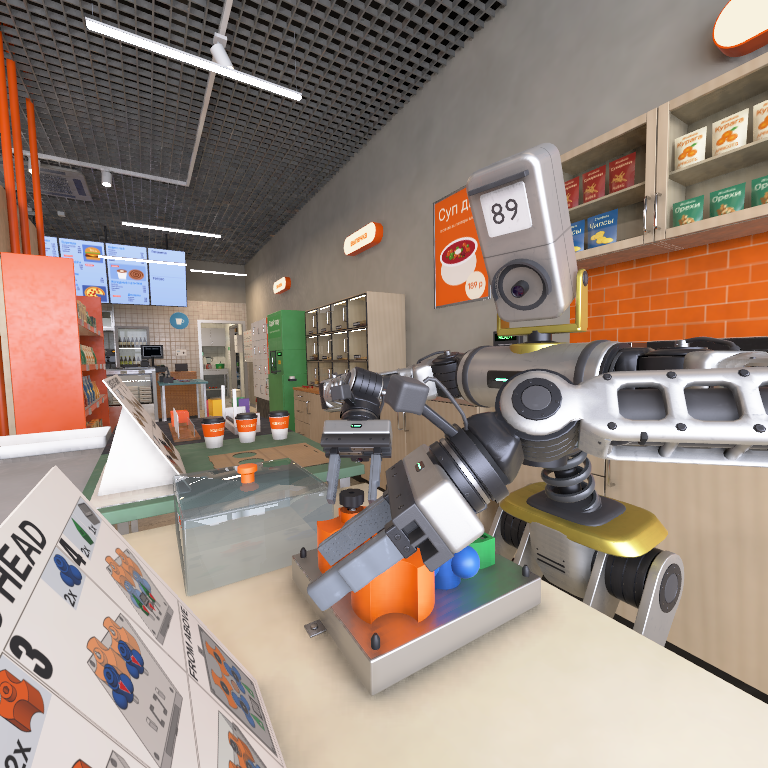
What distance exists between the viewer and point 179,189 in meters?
5.159

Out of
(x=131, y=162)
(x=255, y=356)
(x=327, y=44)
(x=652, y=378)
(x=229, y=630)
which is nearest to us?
(x=652, y=378)

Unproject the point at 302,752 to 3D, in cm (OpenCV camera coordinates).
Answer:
(-7.2, 32.7, 34.1)

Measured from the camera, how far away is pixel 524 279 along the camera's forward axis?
63.3cm

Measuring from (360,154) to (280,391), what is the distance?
303.0cm

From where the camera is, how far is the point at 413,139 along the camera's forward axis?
11.341 feet

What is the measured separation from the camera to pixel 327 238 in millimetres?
5154

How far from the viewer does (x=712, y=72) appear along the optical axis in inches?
65.37

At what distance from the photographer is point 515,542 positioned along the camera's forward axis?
86.2 cm

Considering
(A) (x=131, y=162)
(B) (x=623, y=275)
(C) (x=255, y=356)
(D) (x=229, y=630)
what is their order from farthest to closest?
(C) (x=255, y=356) > (A) (x=131, y=162) > (B) (x=623, y=275) > (D) (x=229, y=630)

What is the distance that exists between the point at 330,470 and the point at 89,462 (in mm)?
1230

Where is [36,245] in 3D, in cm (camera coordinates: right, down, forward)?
(-310.2, -123.6, 342.8)

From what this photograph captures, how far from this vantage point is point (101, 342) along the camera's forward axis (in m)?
3.793

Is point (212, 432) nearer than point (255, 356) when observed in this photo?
Yes

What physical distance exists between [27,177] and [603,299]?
641.6 cm

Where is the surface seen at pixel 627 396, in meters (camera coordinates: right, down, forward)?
(0.175, 0.009, 0.276)

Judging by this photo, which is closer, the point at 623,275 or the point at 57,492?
the point at 57,492

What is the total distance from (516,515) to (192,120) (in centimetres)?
458.1

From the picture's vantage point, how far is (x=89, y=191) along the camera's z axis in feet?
16.731

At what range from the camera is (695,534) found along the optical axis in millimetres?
1292

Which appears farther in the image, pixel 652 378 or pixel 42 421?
pixel 42 421

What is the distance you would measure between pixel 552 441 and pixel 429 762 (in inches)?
11.83

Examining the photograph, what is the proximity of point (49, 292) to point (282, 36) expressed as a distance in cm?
237.6
